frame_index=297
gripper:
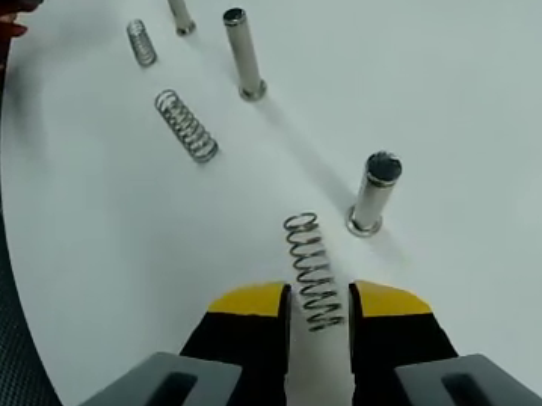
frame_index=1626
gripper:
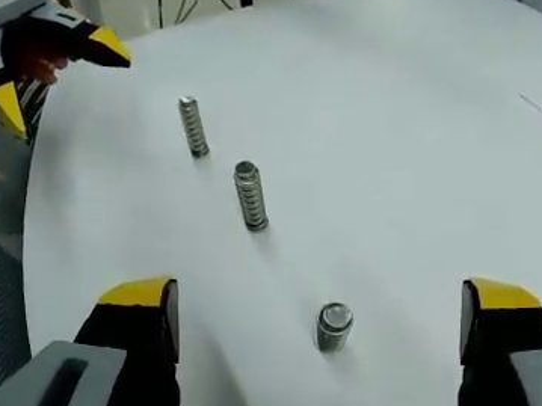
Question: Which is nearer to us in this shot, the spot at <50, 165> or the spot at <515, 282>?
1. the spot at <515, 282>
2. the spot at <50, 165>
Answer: 1. the spot at <515, 282>

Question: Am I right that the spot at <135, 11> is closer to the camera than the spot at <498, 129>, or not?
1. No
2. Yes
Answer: 1. No

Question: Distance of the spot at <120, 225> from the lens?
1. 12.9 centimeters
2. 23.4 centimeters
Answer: 2. 23.4 centimeters

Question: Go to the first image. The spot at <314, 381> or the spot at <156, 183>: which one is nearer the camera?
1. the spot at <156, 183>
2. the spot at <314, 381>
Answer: 2. the spot at <314, 381>

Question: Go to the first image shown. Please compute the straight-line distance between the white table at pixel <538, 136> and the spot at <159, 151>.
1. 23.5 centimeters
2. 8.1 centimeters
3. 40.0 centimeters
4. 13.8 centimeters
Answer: 1. 23.5 centimeters

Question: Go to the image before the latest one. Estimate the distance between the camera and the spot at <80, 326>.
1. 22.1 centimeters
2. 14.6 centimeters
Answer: 2. 14.6 centimeters

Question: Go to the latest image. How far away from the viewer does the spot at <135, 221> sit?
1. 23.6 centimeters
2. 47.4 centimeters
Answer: 1. 23.6 centimeters

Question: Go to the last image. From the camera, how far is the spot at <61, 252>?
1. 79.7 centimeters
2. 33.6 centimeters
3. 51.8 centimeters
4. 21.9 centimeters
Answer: 4. 21.9 centimeters

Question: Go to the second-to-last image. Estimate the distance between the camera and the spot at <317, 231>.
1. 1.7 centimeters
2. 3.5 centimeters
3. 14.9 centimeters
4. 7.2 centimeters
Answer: 3. 14.9 centimeters

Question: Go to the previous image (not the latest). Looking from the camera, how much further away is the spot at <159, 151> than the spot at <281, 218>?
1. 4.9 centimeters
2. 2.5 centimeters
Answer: 2. 2.5 centimeters

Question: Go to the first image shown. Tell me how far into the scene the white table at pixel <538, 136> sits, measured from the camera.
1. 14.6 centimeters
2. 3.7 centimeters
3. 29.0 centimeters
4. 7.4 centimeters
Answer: 1. 14.6 centimeters

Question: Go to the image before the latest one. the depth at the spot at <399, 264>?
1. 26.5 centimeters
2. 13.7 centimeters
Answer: 2. 13.7 centimeters

